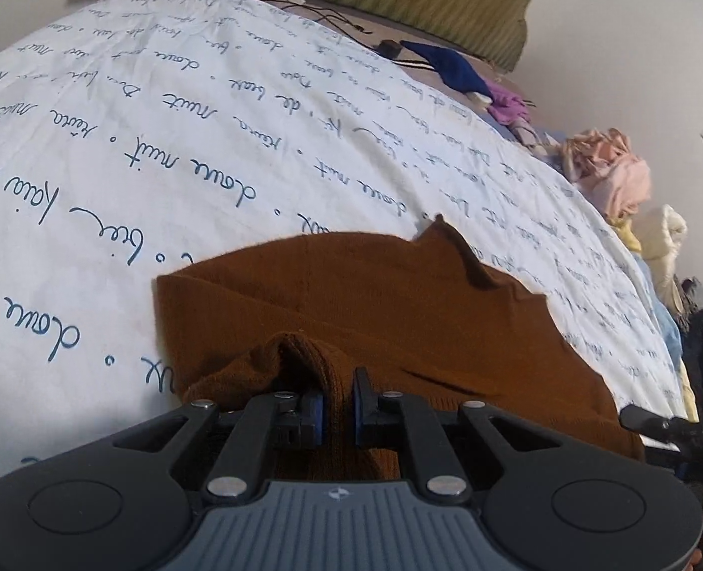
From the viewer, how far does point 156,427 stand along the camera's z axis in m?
0.07

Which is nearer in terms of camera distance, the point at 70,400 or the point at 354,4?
the point at 70,400

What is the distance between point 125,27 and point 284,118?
0.25 meters

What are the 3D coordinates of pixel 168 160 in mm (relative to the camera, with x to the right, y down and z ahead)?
(-120, -83, 216)

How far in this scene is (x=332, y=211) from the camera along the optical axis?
0.28 metres

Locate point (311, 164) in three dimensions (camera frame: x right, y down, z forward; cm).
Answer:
(-3.2, -9.7, 28.8)

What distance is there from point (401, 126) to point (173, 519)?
453mm

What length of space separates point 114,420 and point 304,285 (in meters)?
0.13

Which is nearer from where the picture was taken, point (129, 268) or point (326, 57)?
point (129, 268)

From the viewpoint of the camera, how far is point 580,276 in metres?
0.47

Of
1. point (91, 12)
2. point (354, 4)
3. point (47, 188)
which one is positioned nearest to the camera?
point (47, 188)

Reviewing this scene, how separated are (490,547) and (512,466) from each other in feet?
0.07

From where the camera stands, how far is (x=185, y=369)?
0.530 feet

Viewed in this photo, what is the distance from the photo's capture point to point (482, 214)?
399 millimetres

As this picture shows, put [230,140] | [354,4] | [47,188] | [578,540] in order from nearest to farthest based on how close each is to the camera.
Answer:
[578,540], [47,188], [230,140], [354,4]

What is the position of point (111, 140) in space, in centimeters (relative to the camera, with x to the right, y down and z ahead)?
(-15.8, -9.7, 19.6)

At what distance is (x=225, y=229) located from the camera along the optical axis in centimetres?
21.8

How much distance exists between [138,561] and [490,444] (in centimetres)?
7.2

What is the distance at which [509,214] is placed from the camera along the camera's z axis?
439mm

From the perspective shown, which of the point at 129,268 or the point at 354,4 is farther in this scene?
the point at 354,4

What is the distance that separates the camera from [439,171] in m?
0.41

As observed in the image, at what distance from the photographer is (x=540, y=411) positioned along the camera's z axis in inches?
10.26

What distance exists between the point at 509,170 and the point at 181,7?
515 millimetres
